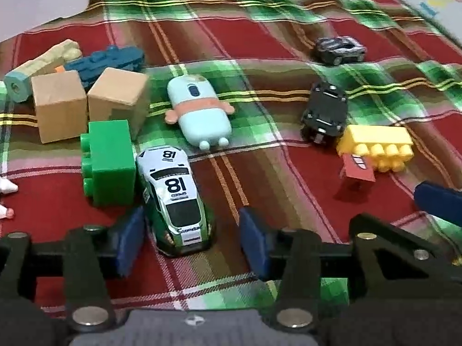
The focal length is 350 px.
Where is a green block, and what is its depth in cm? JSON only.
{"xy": [108, 161], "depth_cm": 14.9}
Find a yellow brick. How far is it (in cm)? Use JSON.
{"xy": [388, 146], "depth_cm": 19.9}
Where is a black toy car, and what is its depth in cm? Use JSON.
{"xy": [324, 117], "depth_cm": 22.1}
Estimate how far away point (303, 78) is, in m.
0.269
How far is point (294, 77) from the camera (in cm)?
26.7
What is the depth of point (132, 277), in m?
0.138
